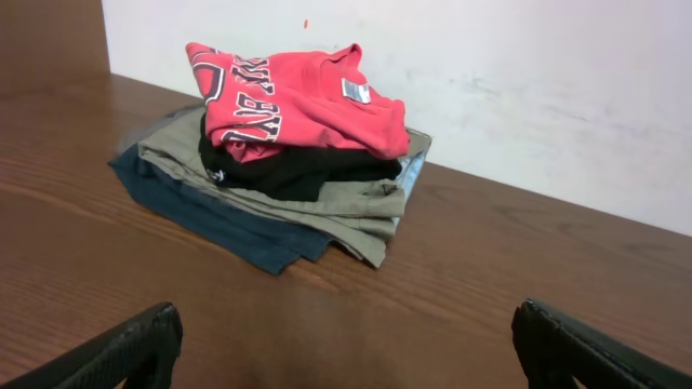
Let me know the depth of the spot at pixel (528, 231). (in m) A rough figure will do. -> 0.49
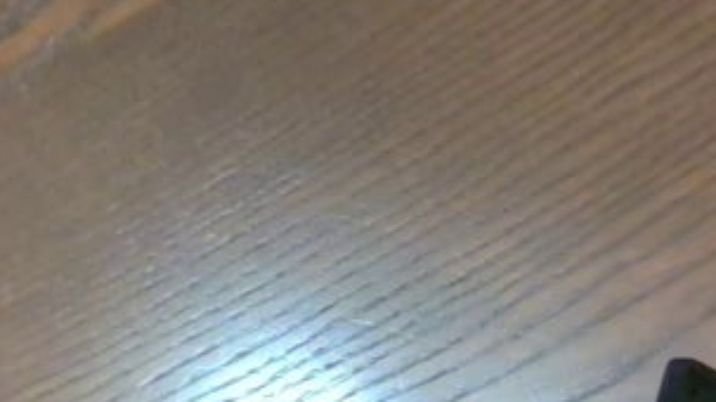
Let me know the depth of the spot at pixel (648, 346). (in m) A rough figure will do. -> 0.24
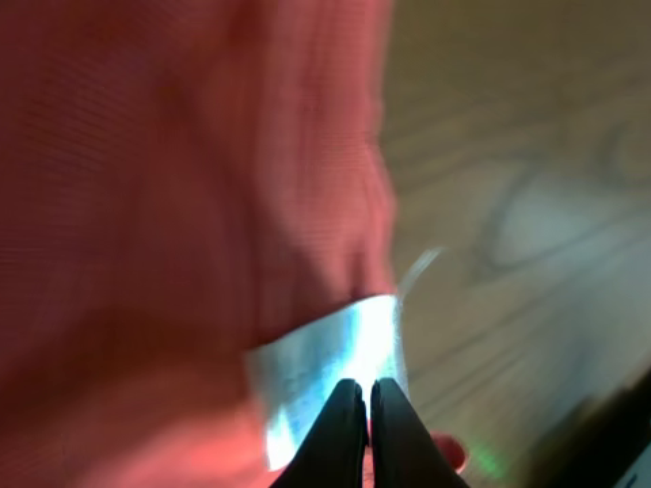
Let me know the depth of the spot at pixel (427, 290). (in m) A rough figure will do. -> 0.17
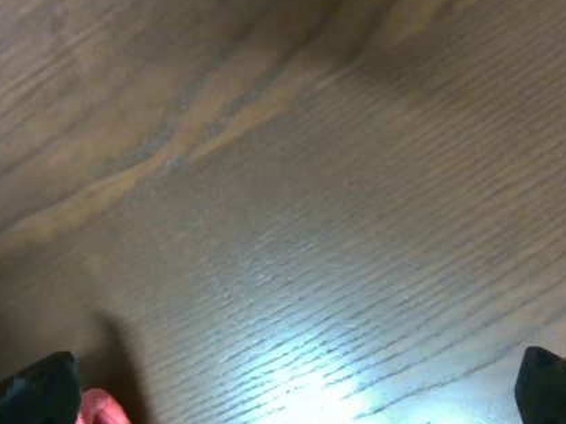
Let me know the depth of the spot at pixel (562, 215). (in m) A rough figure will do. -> 0.21
